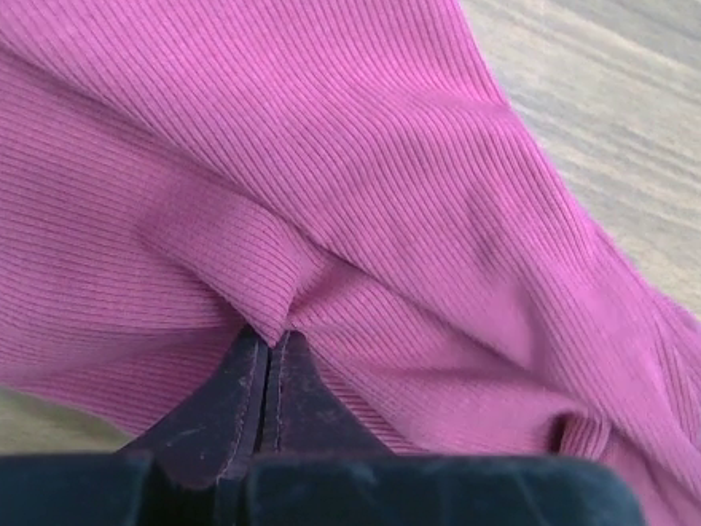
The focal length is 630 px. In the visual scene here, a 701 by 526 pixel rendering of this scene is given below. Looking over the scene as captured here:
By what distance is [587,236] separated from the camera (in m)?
0.15

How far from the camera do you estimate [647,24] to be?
0.20 m

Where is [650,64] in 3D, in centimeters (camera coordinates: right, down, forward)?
(9.5, -6.3, 20.5)

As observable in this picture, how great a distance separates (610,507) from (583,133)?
0.599 ft

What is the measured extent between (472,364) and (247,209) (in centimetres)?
6.6

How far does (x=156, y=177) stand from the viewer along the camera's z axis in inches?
5.07

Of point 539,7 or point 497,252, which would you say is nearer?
point 497,252

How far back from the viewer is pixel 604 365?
15.1cm

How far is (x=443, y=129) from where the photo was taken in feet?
0.46

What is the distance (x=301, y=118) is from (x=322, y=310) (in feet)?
0.13

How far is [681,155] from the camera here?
0.714 feet

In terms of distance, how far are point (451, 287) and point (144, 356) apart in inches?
2.79

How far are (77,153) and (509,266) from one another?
9.7 cm

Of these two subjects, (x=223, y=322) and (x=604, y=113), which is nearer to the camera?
(x=223, y=322)

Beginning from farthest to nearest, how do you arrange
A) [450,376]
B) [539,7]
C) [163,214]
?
1. [539,7]
2. [450,376]
3. [163,214]

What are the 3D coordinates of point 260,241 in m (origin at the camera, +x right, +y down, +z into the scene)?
(-0.019, -0.004, 0.129)

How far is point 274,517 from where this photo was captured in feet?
0.10

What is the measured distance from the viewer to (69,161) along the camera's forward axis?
12.1 centimetres

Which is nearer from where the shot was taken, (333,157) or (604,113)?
(333,157)

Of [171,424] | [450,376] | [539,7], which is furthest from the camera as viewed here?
[539,7]

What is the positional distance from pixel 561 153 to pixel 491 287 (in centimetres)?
7.1

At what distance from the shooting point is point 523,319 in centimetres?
14.8

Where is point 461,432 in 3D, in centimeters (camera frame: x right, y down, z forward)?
(2.7, 4.1, 15.3)
